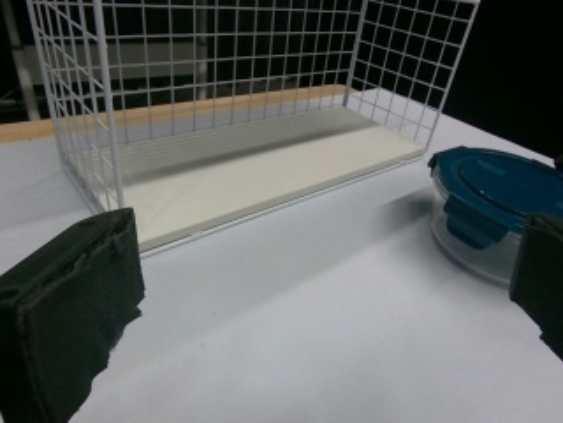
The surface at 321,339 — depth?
~24.7 cm.

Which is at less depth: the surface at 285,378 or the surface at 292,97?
The surface at 285,378.

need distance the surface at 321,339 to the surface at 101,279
~19.7 cm.

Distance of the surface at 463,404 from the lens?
~22.1 cm.

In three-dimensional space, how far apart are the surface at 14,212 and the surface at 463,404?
~35.5 cm.

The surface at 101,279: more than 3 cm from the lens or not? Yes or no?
Yes.

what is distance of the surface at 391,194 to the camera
~41.4 cm.

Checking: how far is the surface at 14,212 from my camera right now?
~31.3 cm.

